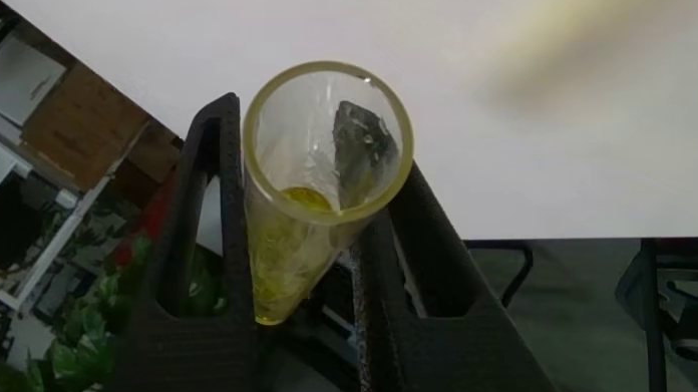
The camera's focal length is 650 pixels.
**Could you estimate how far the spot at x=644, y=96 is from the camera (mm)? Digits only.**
215

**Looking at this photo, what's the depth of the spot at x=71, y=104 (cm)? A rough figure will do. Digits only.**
221

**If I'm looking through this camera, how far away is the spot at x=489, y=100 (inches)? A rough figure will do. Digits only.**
10

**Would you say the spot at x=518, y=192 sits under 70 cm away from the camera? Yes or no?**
Yes

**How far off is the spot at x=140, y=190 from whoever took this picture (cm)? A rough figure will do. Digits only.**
368

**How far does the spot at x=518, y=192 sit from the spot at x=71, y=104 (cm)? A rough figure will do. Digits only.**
222

